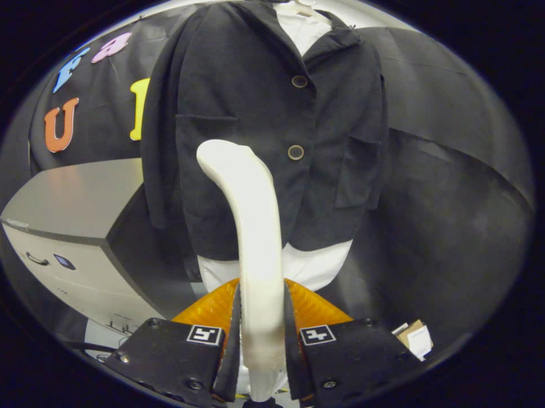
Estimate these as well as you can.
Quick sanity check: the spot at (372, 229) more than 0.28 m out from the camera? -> yes
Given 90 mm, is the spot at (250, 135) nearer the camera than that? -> no
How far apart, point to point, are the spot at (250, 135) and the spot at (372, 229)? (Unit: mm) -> approx 691 mm
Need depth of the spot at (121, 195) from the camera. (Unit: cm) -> 20.2 cm.
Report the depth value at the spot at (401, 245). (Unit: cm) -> Around 55.3 cm.
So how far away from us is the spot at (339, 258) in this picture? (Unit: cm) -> It's about 37.3 cm away.
